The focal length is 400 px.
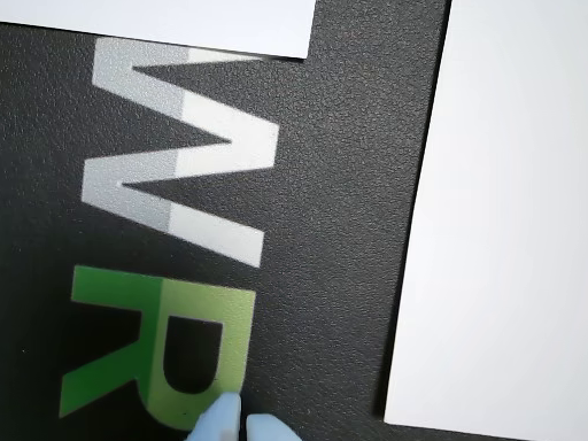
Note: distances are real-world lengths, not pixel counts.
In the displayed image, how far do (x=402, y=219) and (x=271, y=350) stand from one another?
4.6cm

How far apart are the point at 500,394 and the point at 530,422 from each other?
10mm

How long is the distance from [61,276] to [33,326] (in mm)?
15

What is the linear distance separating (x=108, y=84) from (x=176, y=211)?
34 millimetres

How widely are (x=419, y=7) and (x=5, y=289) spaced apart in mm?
121

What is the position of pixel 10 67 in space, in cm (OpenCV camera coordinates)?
(-6.7, -3.7, 8.8)

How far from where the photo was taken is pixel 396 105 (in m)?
0.10

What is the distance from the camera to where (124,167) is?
9.2 cm

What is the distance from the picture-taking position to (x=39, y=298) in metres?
0.09

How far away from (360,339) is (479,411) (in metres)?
0.03

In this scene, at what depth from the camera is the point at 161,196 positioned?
9.3 cm

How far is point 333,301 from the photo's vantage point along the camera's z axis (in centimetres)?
10.1

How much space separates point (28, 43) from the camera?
8.8 cm

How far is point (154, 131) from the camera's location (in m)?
0.09

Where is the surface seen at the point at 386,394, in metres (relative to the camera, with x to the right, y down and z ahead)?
(0.023, 0.044, 0.104)

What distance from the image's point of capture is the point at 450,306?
0.10 m

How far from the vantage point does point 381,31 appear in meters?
0.10

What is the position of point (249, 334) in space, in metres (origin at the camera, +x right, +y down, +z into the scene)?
(-0.011, 0.029, 0.098)
